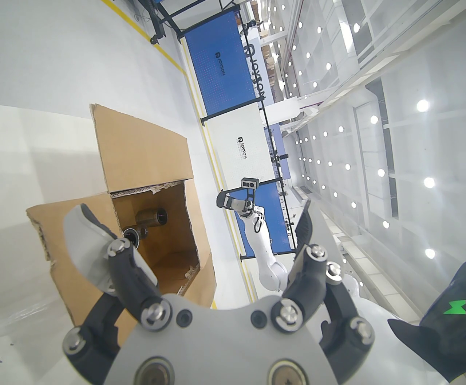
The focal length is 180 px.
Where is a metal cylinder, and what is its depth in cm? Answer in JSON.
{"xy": [149, 217], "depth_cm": 45.9}
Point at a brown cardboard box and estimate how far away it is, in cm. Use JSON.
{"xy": [144, 158], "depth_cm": 30.6}
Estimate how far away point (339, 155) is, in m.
5.86
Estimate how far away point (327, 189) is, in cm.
677.5
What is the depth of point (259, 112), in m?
2.87
